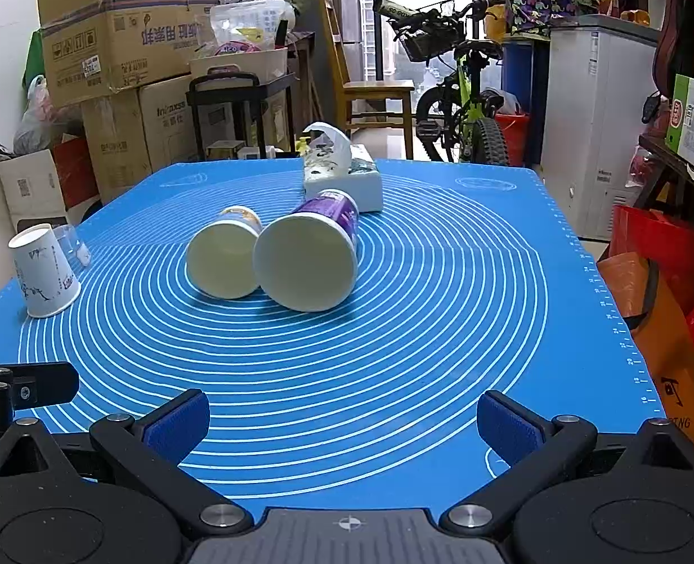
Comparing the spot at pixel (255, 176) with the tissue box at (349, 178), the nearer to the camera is the tissue box at (349, 178).
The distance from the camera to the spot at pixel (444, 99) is 57.7 inches.
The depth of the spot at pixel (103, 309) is 13.6 inches.
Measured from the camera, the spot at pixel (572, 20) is 46.3 inches away.
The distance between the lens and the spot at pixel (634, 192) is 41.6 inches.
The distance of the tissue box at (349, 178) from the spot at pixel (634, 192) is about 42.4 inches.
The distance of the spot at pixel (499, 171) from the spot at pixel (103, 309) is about 22.8 inches.
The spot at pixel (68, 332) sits 12.5 inches from the camera.
